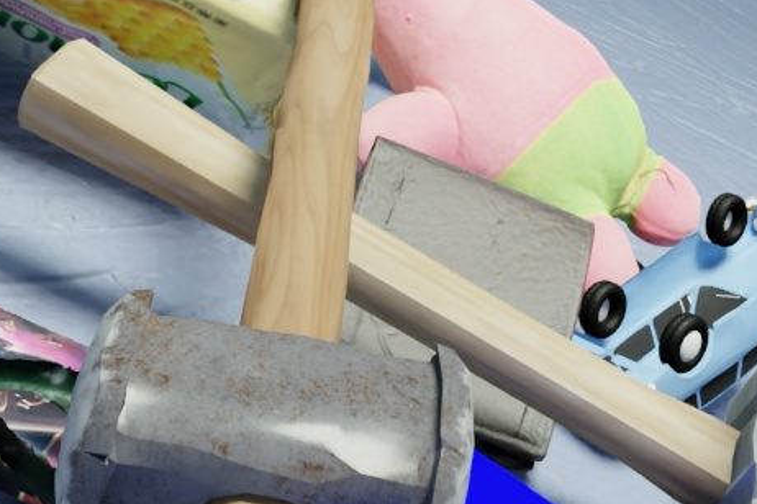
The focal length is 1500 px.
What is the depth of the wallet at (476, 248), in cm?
57.8
